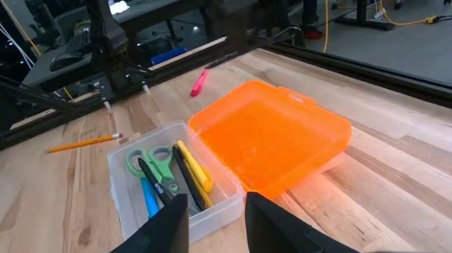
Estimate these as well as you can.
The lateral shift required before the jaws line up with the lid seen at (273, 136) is 4 inches to the right.
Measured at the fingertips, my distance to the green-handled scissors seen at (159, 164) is 12 inches.
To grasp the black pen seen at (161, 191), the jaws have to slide left.
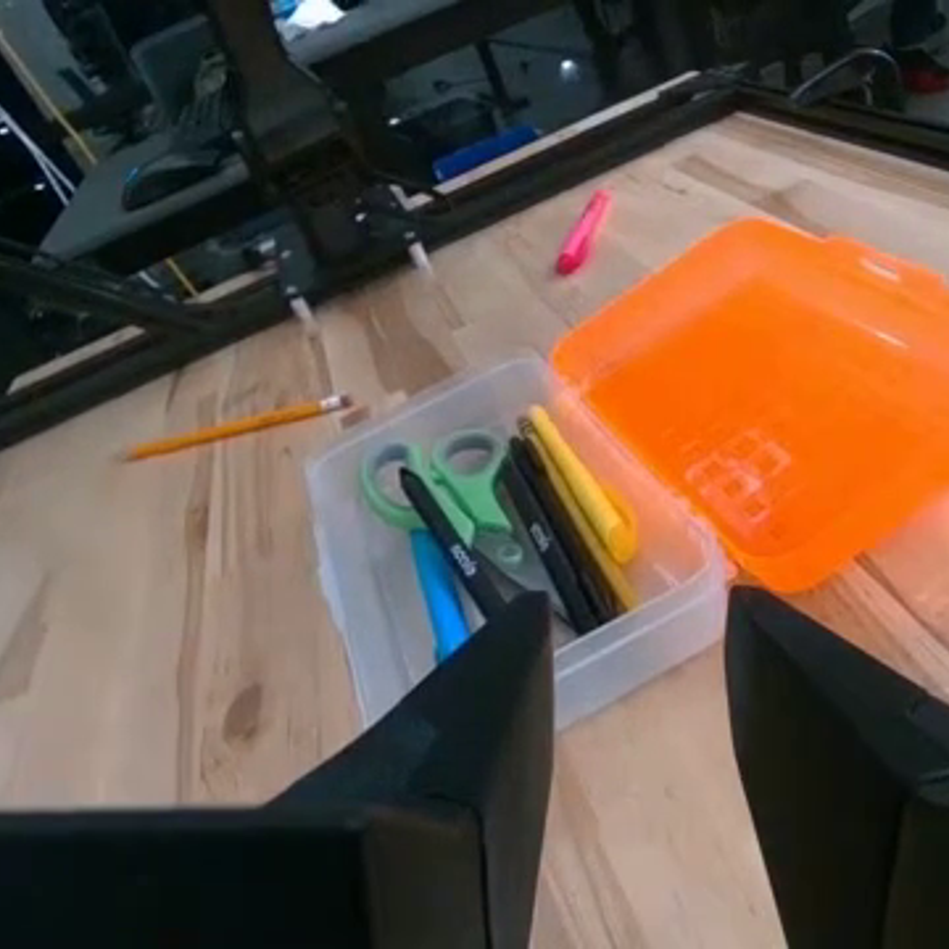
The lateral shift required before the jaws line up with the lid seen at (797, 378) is 4 inches to the right.
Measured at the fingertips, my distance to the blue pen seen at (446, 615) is 9 inches.
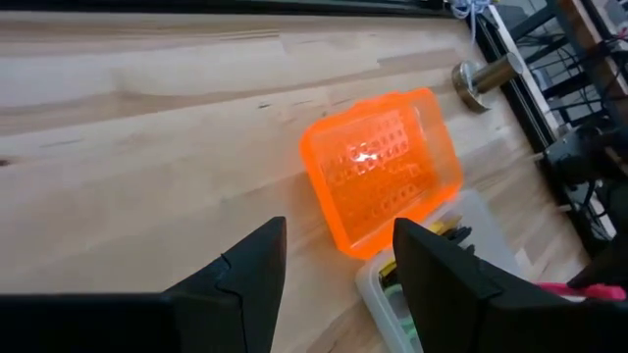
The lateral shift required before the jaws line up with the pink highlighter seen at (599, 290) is 8 inches to the right.
